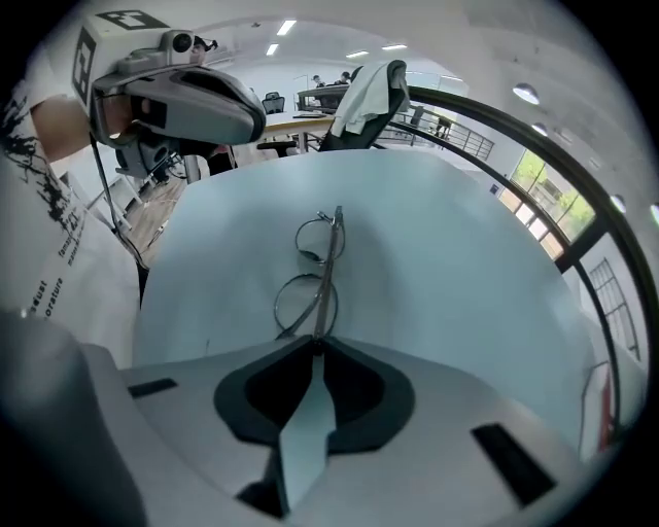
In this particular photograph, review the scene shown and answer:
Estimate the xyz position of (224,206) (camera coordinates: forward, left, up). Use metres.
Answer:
(0.225, 0.163, 0.093)

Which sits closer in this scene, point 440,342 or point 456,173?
point 440,342

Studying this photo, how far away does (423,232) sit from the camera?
19.5 cm

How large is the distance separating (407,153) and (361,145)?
0.816 ft

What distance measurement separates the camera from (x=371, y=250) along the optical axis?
0.572 ft

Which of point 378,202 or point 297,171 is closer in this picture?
point 378,202

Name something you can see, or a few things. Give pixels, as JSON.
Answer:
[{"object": "glasses", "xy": [311, 276]}, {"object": "railing", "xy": [538, 149]}]

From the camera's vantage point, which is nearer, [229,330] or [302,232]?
[229,330]

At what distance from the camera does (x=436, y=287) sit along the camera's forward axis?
146 mm

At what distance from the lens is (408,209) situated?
0.22 m

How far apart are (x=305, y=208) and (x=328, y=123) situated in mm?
1037

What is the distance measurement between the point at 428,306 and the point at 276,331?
147 millimetres

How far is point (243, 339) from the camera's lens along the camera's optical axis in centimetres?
11.9

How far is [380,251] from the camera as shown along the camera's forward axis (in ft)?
0.57

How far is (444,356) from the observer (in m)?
0.11

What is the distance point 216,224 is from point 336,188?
0.20 metres

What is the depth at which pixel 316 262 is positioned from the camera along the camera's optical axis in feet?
0.54

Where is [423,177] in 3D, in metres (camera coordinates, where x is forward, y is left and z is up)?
(0.303, -0.237, 0.200)
